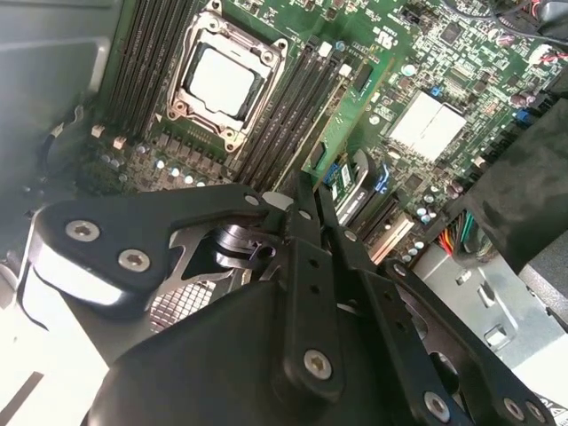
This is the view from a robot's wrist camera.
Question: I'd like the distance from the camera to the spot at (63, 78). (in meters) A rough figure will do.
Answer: 0.25 m

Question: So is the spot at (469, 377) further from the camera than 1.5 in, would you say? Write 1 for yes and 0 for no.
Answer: 1

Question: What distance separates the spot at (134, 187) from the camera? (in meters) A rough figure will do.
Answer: 0.34 m

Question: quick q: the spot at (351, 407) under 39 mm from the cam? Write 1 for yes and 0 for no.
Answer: 0

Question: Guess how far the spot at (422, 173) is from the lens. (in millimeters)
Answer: 304 mm

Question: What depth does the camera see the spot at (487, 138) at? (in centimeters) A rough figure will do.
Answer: 28 cm

